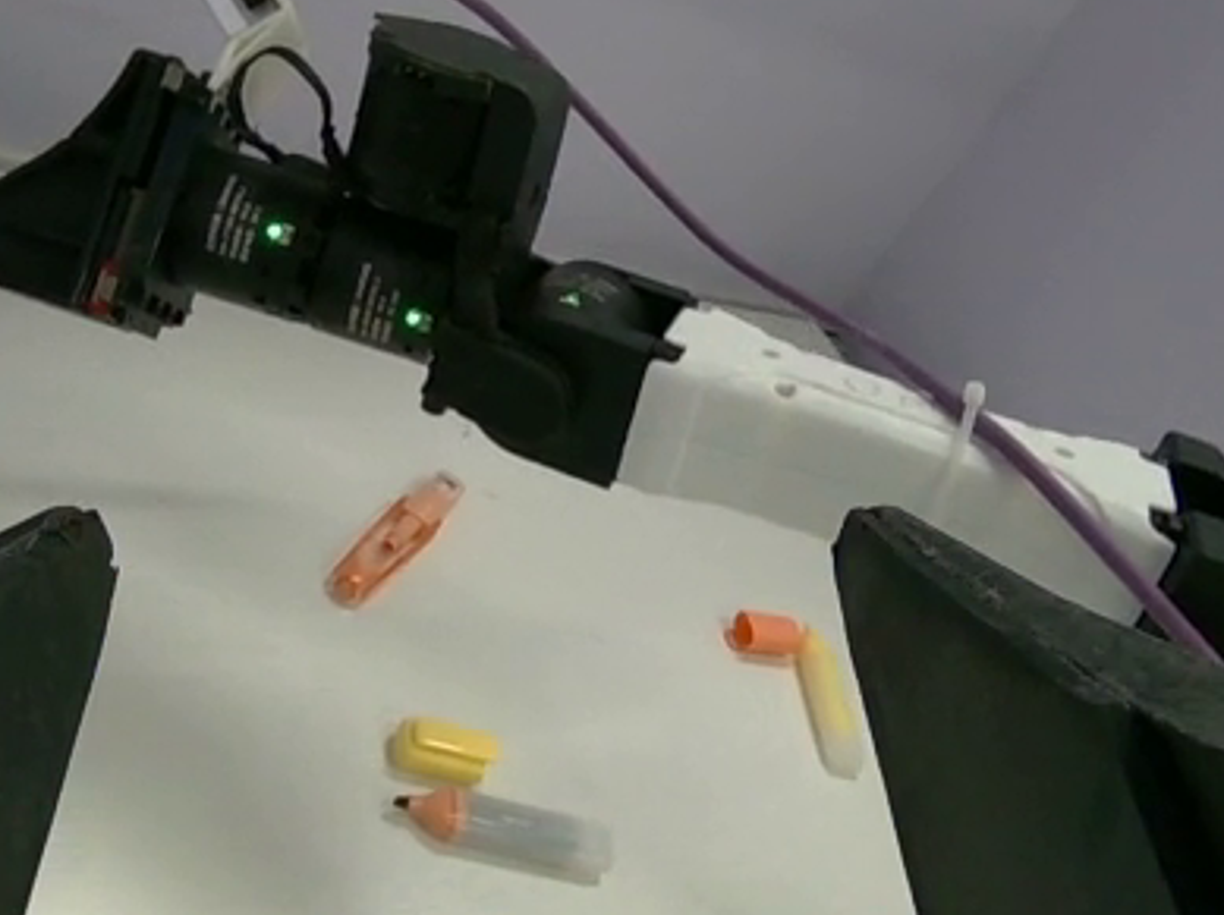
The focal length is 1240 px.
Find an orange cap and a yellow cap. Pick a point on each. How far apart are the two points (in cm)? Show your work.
Orange cap: at (766, 633), depth ≈ 70.9 cm
Yellow cap: at (442, 746), depth ≈ 53.7 cm
Gap across the image ≈ 17.7 cm
Depth gap = 70.9 − 53.7 = 17.2 cm
Total distance = √(gap across the image² + depth gap²) = √(17.7² + 17.2²) = 24.7 cm
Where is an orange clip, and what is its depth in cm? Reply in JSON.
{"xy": [391, 539], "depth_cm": 63.1}
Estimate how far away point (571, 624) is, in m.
0.659
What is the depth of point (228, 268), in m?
0.446
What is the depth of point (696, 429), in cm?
41.3
